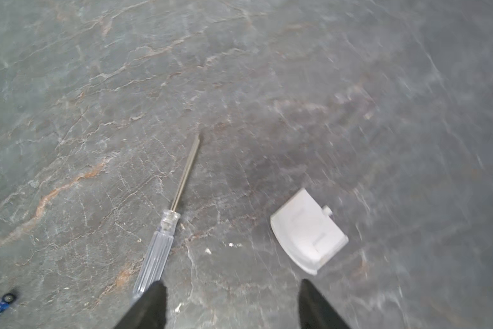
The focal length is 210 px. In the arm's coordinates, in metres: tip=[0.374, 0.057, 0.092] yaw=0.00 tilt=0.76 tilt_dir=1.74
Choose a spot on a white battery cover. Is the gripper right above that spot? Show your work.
White battery cover: pixel (308, 230)
Spot straight below the gripper: (246, 270)
Gap right in the image ≈ 0.051 m
Gap up in the image ≈ 0.028 m
Image right, in the arm's axes = (cos(yaw), sin(yaw)) = (cos(0.00), sin(0.00)) = (1.000, 0.000)
Image up, in the arm's axes = (-sin(yaw), cos(yaw)) = (0.000, 1.000)
Move = gap right · image right + gap up · image up = 0.051 · (1.000, 0.000) + 0.028 · (0.000, 1.000) = (0.051, 0.028) m
New position = tip + move = (0.374, 0.057) + (0.051, 0.028) = (0.425, 0.085) m
Distance to move = √(0.051² + 0.028²) = 0.058 m
Lined up (within 0.02 m)? 0.058 ≥ 0.02, so no
